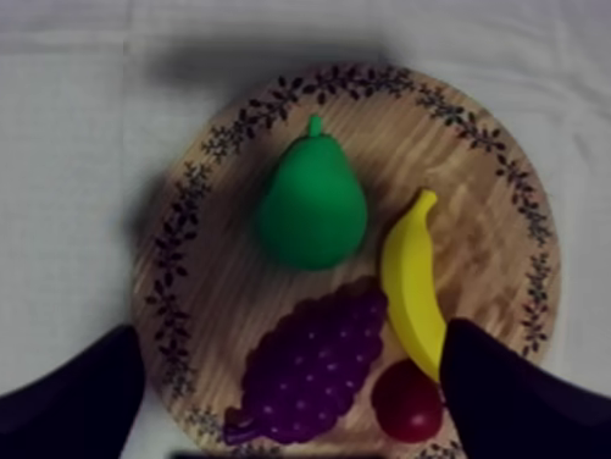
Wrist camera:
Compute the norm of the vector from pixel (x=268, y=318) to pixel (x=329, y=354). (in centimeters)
5 cm
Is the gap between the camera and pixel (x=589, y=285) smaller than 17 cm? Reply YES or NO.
NO
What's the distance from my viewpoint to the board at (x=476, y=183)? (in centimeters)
32 cm
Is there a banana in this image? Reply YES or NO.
YES
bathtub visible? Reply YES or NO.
NO
